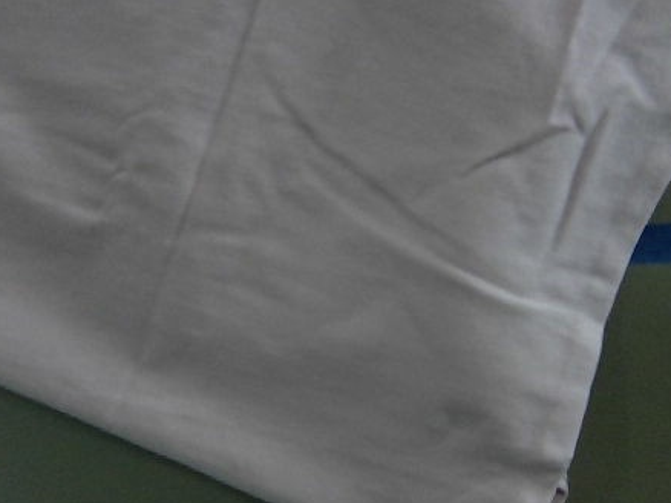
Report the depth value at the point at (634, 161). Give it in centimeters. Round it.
17 cm.
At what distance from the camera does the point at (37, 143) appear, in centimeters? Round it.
18 cm.
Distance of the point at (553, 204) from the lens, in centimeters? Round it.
17 cm.
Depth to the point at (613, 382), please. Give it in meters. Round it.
0.18 m.
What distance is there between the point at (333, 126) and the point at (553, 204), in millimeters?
57 mm.
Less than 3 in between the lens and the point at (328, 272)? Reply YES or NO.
NO.
